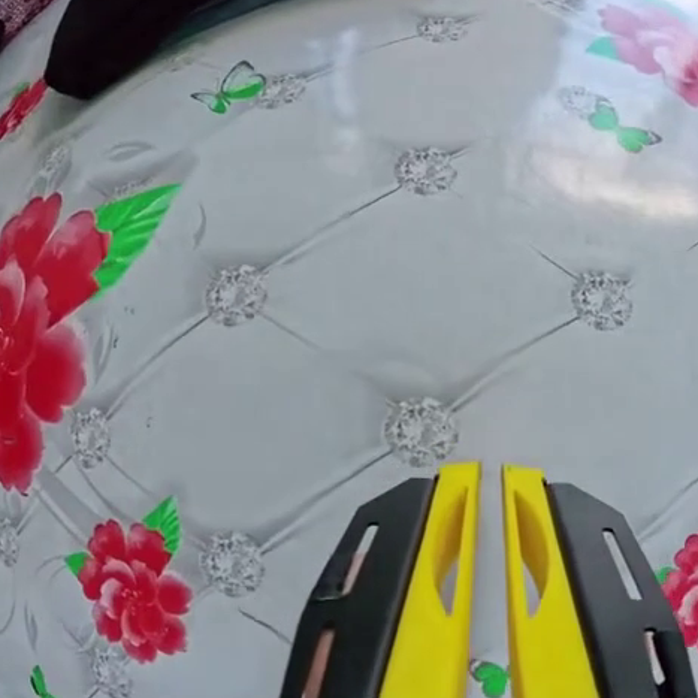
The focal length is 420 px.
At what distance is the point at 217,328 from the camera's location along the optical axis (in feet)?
0.694

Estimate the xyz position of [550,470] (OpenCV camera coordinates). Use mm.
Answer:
(89, 52, 166)

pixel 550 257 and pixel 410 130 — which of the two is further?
pixel 410 130

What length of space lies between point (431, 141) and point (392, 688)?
23.9cm

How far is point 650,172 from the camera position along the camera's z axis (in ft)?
0.646

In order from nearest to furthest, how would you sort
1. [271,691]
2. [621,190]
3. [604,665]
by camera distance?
[604,665]
[271,691]
[621,190]

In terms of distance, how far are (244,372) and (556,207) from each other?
17.4 centimetres

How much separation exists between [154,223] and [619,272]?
0.251 m

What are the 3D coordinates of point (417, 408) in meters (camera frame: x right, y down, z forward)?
(0.030, 0.026, 0.185)

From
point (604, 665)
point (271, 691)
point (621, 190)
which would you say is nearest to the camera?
point (604, 665)

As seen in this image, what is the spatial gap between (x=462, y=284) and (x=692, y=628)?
0.215 metres

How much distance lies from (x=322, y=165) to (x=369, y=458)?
0.505ft

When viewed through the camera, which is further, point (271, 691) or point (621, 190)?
point (621, 190)

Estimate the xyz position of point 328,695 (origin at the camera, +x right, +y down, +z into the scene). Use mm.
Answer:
(-8, 55, 55)

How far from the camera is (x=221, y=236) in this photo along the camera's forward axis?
22.5 cm

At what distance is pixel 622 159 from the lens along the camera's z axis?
0.202 meters

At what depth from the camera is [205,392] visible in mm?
205

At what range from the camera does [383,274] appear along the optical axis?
204mm

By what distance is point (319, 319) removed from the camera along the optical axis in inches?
7.99

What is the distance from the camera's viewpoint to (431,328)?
7.59 inches

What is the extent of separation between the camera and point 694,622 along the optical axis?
0.419 feet

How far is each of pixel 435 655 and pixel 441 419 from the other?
12.9 cm
